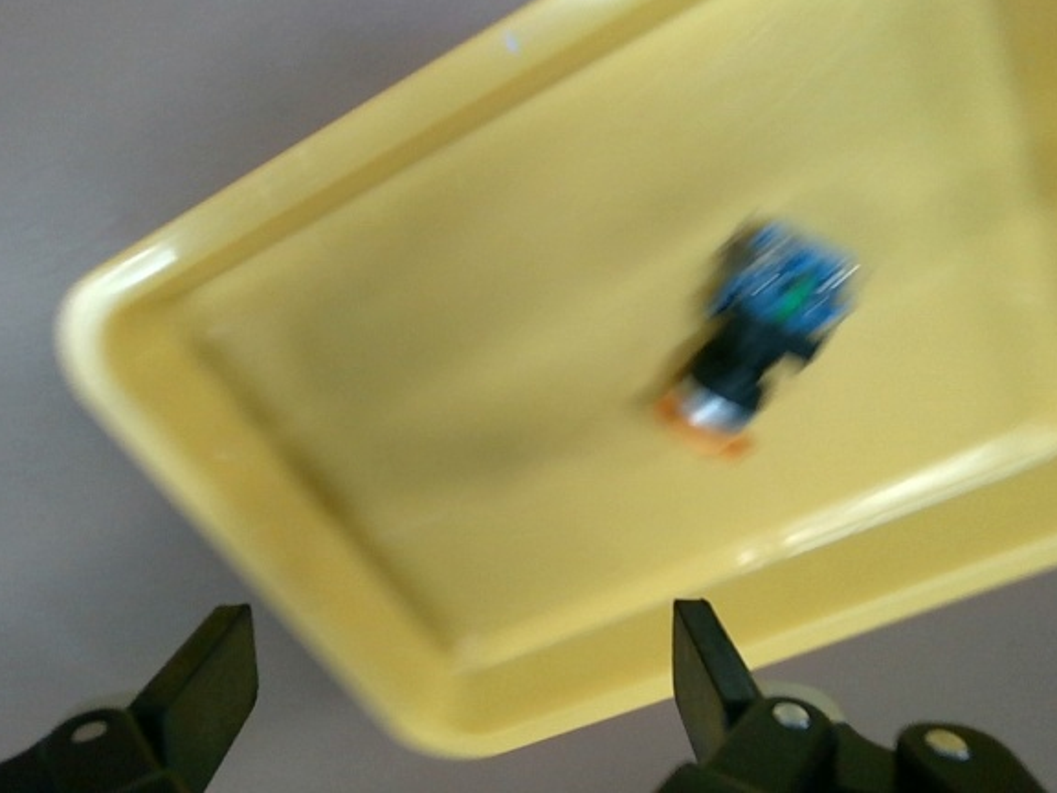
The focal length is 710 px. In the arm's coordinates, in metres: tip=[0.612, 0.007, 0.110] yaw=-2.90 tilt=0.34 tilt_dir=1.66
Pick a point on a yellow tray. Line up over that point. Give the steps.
Yellow tray: at (386, 362)
Spot straight below the gripper: (493, 380)
Error right in the picture ≈ -0.041 m
Error up in the picture ≈ 0.007 m
Picture right, in the arm's axes = (cos(yaw), sin(yaw)) = (cos(-2.90), sin(-2.90)) = (-0.971, -0.239)
Picture up, in the arm's axes = (-sin(yaw), cos(yaw)) = (0.239, -0.971)
Move = error right * picture right + error up * picture up = -0.041 * (-0.971, -0.239) + 0.007 * (0.239, -0.971) = (0.041, 0.003) m
Goal = tip + move = (0.612, 0.007) + (0.041, 0.003) = (0.653, 0.010) m
Distance to move = sqrt(0.041^2 + 0.003^2) = 0.041 m
Lined up before the move (within 0.02 m)? 0.041 >= 0.02, so no
